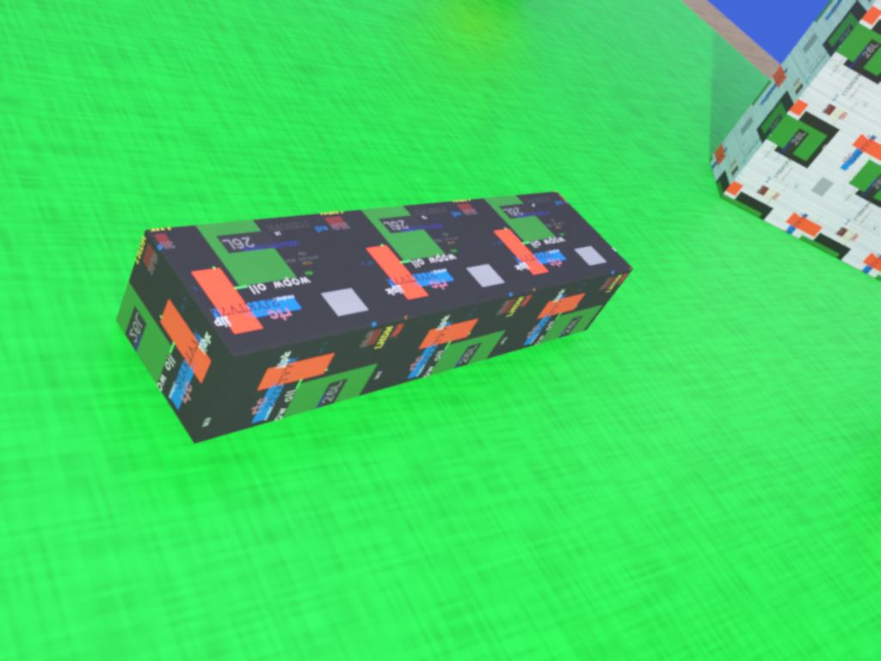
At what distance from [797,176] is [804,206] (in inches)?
0.90

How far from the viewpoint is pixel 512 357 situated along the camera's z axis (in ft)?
1.136

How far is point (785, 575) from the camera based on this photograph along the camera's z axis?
0.326 metres

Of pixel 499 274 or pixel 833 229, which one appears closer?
pixel 499 274

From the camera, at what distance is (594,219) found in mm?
466

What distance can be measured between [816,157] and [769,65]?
16.894 ft

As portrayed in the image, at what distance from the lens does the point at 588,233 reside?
36.5 cm

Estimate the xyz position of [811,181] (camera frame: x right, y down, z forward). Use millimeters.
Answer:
(227, -91, 556)

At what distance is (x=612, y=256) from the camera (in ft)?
1.182

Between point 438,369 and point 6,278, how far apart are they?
13.9cm

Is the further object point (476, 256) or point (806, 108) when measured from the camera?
point (806, 108)

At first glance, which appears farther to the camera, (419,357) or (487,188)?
(487,188)

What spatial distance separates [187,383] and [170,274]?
0.030 m

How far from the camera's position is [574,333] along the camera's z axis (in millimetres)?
376

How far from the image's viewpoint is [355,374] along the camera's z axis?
0.278 meters

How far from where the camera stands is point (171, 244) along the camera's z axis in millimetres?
247

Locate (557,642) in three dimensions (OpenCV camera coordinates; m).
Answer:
(0.033, 0.088, 0.257)
